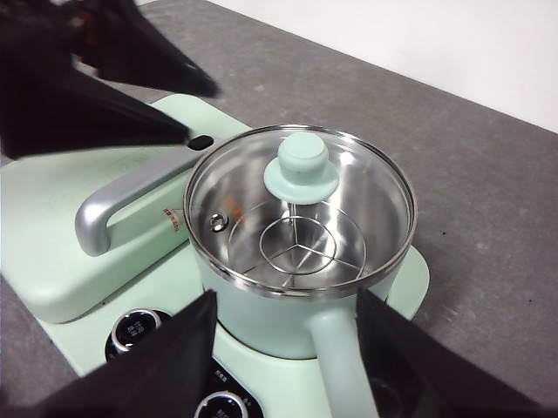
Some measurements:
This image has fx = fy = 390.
The camera sees the chrome handle at (131, 185) at a depth of 0.296 meters.
Measured from the camera, pixel (420, 232) is 0.443 meters away.
Between pixel (386, 406) and pixel (477, 140), the one closer to the camera is pixel (386, 406).
Looking at pixel (197, 52) and pixel (384, 160), what sits nearer the lens is pixel (384, 160).
Measured point to point, the chrome handle at (131, 185) and pixel (359, 199) are 0.173 meters apart.
The depth of pixel (181, 147) is 0.328 meters.
In the real scene, pixel (384, 160) and pixel (420, 232) are separated by 0.181 meters, point to point.
